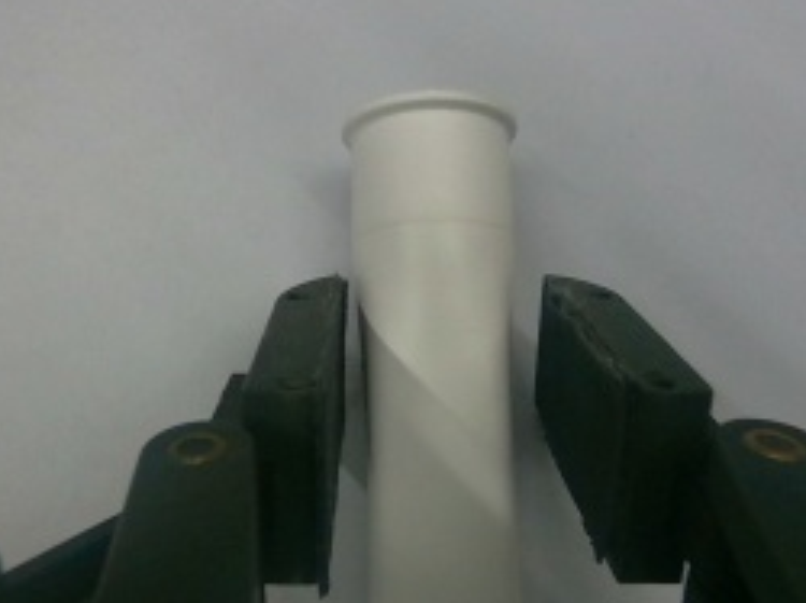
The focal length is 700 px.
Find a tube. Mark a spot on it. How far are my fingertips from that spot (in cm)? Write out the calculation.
Where the fingertips would meet: at (434, 346), depth ≈ 11.2 cm
Tube: at (430, 230), depth ≈ 8.0 cm
Forward = object depth − fingertip depth = 8.0 − 11.2 = -3.2 cm
Right of the fingertips ≈ -0.3 cm
Down from the fingertips ≈ -1.6 cm
Distance = √(forward² + right² + down²) = √((-3.2)² + (-0.3)² + (-1.6)²) = 3.6 cm
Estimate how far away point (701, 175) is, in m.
0.116
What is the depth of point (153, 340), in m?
0.110
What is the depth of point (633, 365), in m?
0.071
